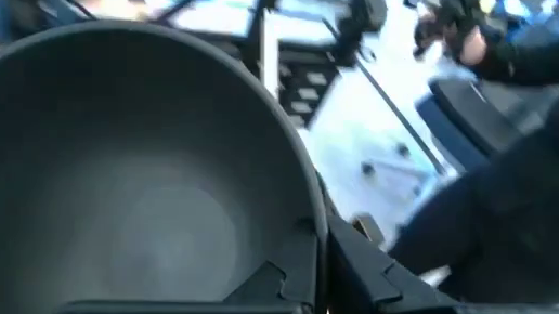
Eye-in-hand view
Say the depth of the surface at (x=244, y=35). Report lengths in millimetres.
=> 810 millimetres
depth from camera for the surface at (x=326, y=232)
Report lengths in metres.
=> 0.089 metres
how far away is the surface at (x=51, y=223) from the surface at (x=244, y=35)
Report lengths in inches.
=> 29.1 inches
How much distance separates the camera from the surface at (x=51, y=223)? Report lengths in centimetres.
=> 13.6 centimetres
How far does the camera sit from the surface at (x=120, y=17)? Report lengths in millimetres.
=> 701 millimetres
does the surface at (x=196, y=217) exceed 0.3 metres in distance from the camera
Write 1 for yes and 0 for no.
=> 0
